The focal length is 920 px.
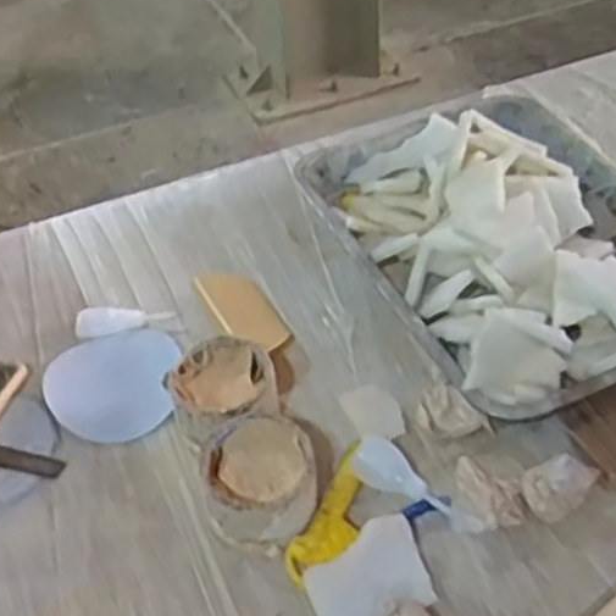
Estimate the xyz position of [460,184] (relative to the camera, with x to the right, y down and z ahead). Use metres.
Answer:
(0.141, -0.114, 0.849)

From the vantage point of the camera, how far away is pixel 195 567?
2.171 feet

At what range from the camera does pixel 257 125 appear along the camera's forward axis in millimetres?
2303

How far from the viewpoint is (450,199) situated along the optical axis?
84.3cm

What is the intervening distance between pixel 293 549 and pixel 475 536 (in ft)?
0.429

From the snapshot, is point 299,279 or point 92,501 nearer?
point 92,501

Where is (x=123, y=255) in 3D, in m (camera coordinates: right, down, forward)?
(-0.180, -0.052, 0.900)

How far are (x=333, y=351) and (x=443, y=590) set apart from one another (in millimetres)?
234

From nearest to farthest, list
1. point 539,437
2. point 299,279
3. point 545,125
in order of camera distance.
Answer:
point 539,437
point 299,279
point 545,125

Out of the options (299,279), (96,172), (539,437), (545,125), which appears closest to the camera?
(539,437)

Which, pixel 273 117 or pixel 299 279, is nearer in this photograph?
pixel 299 279

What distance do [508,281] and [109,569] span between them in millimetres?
396

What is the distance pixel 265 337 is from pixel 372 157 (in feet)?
0.858

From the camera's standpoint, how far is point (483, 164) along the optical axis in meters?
0.856

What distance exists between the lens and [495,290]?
0.801m

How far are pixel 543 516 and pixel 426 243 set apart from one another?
26.9cm

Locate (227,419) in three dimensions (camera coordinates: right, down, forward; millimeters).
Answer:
(-59, 82, 685)

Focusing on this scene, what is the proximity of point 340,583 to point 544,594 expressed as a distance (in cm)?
14.2

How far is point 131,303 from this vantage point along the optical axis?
2.804ft

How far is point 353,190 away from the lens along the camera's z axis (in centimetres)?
94.0

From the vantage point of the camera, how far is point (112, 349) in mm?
792

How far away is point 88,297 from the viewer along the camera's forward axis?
864mm

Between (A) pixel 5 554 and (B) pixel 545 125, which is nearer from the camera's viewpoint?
(A) pixel 5 554
